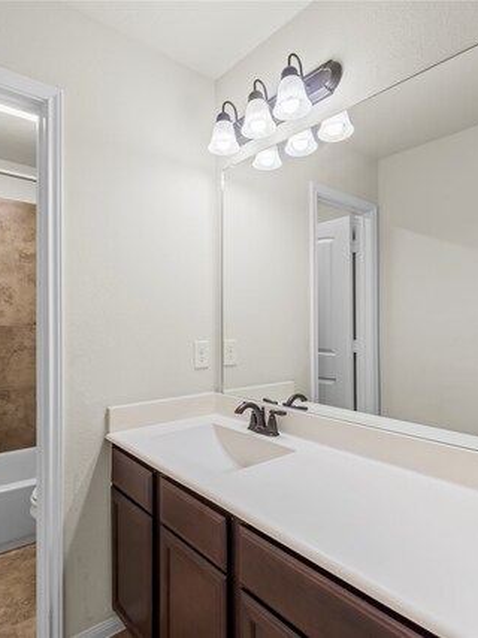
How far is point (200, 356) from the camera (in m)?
1.89
